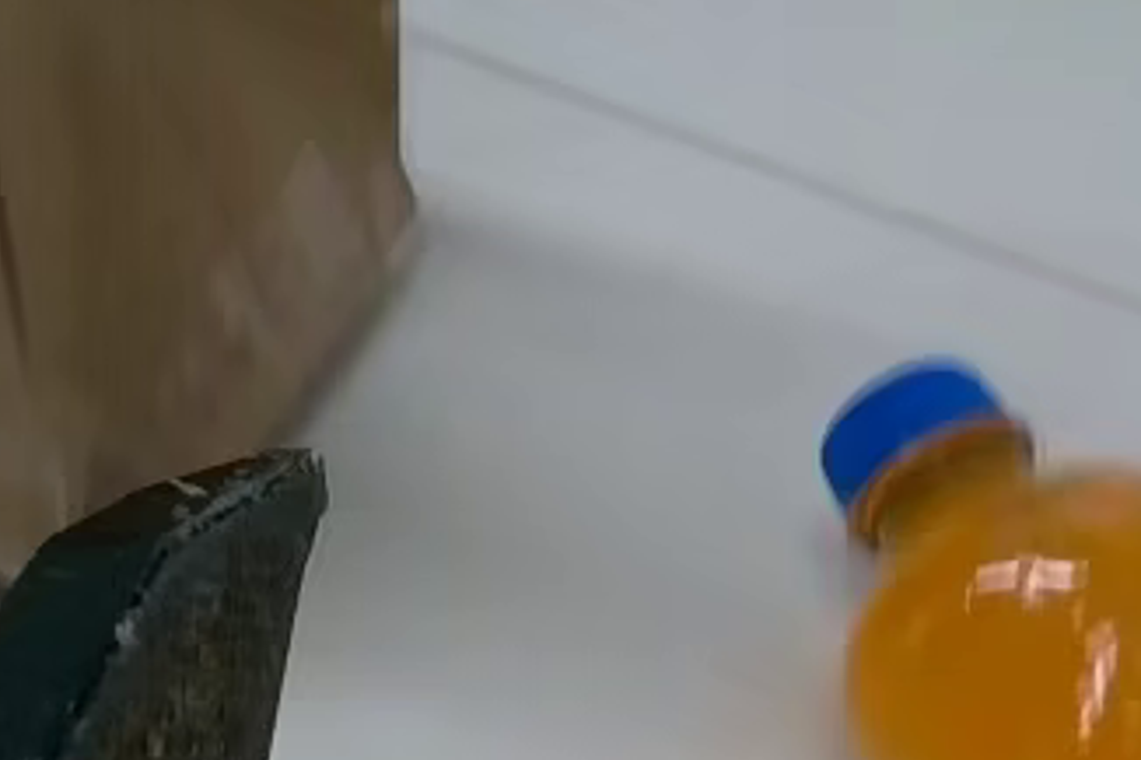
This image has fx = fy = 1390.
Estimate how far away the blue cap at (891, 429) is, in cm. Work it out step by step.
Real span ≈ 2.7 cm
Edge pixels: (823, 466), (980, 383)
Span in pixels = √((980 - 823)² + (466 - 383)²) = 178 px
Depth = focal length × real span / span in pixels = 1390 × 2.7 / 178 = 21.1 cm
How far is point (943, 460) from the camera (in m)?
0.20
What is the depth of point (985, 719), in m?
0.17
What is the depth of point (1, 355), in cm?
16.6
